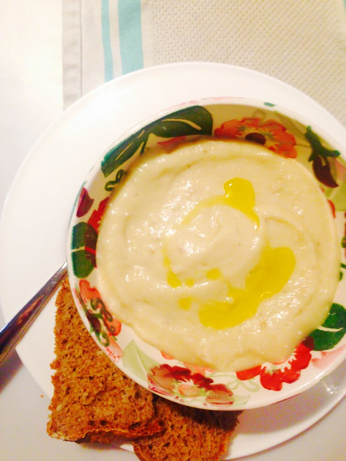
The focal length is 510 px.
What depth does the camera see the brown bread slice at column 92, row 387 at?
about 28.9 cm
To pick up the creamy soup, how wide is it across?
about 12.3 cm
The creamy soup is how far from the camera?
about 26.1 cm
